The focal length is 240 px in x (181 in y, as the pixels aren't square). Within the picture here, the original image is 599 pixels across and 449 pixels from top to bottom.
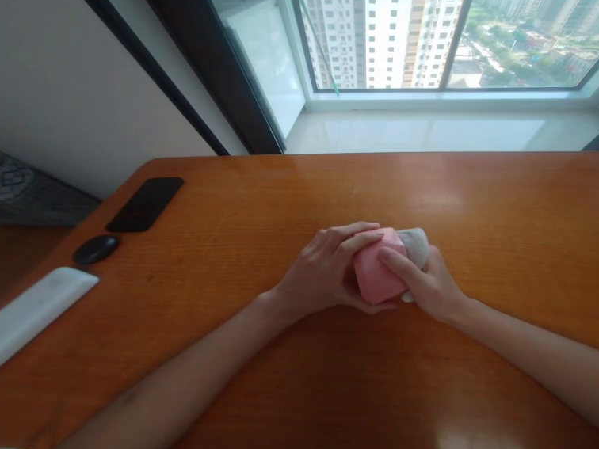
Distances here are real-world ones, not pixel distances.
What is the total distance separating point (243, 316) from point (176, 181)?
1.411 feet

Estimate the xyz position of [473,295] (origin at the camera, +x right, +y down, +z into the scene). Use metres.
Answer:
(0.223, 0.123, 0.290)

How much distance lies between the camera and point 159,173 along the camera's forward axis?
0.63 metres

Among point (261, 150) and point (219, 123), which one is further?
point (261, 150)

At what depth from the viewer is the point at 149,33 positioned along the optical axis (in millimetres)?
393

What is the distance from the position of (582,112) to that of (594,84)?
274 millimetres

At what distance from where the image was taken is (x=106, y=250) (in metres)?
0.52

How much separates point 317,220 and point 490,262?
276mm

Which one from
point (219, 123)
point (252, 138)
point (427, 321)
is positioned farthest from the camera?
point (252, 138)

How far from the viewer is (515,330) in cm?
21.3

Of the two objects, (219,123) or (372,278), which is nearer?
(372,278)

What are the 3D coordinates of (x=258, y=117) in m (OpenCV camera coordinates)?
(-0.094, -0.335, 0.580)

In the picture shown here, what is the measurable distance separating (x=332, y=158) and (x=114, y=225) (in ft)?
1.48

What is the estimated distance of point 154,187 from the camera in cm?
60.0

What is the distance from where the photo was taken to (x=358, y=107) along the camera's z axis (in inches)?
66.92

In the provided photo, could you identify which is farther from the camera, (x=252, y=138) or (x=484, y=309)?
(x=252, y=138)

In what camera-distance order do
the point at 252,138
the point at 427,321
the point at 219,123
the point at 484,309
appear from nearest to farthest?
the point at 484,309 → the point at 427,321 → the point at 219,123 → the point at 252,138

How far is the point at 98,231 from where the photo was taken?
55.6cm

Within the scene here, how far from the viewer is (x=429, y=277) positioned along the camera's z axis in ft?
0.75

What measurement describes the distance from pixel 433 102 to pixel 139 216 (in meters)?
2.05

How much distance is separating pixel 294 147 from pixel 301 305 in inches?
86.24

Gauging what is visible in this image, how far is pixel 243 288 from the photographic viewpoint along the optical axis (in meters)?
0.40

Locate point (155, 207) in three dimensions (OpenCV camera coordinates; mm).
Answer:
(-273, -51, 561)
